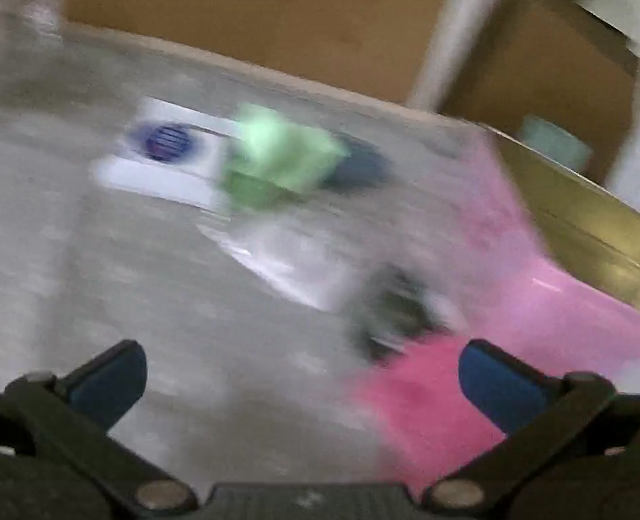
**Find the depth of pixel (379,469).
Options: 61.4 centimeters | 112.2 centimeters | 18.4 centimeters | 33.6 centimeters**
18.4 centimeters

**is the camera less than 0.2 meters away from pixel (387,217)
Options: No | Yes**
No

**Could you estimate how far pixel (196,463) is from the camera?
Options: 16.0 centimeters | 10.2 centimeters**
16.0 centimeters

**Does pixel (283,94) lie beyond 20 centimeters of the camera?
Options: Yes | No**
Yes

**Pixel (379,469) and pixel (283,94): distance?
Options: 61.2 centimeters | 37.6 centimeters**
37.6 centimeters

